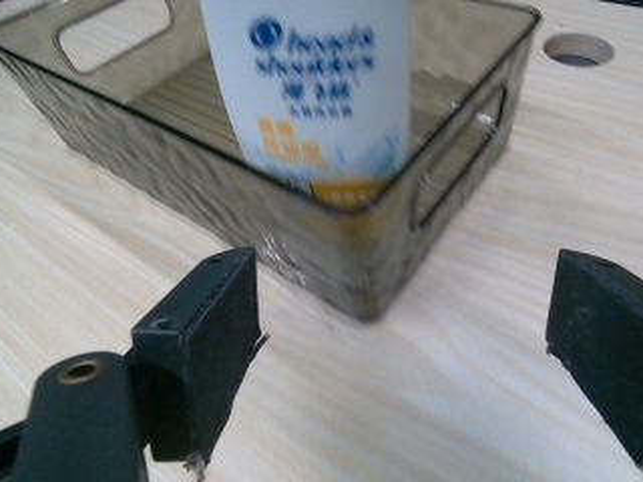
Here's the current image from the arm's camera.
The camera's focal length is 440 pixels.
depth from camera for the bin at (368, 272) 6.5 inches or so.
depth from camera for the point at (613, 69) 11.2 inches or so.
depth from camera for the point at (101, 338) 8.4 inches or so.
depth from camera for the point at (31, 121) 13.5 inches or so.
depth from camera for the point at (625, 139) 9.5 inches or so.
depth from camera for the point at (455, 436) 6.4 inches or so.
